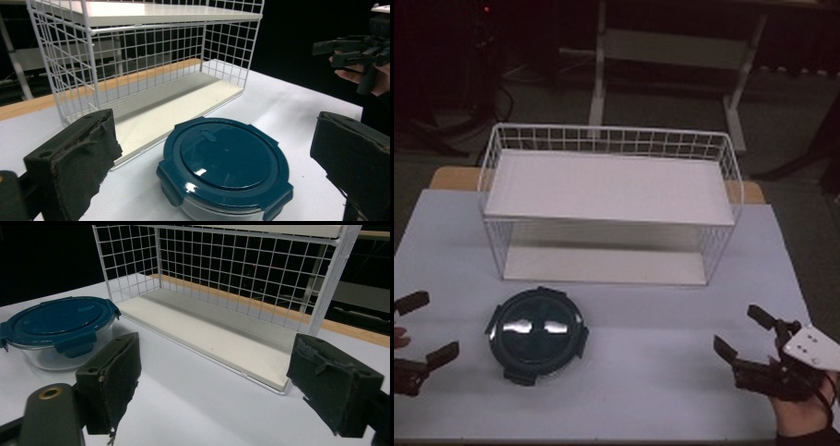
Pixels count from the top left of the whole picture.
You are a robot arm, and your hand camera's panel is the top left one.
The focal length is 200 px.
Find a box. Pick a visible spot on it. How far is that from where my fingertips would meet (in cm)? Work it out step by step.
Where the fingertips would meet: pixel (211, 123), depth ≈ 11.4 cm
Box: pixel (225, 167), depth ≈ 21.7 cm
Forward = object depth - fingertip depth = 21.7 - 11.4 = 10.3 cm
Right of the fingertips ≈ 2.4 cm
Down from the fingertips ≈ 5.5 cm
Total distance = √(forward² + right² + down²) = √(10.3² + 2.4² + 5.5²) = 11.9 cm
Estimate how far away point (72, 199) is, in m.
0.062
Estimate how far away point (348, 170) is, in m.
0.072
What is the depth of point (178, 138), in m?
0.254
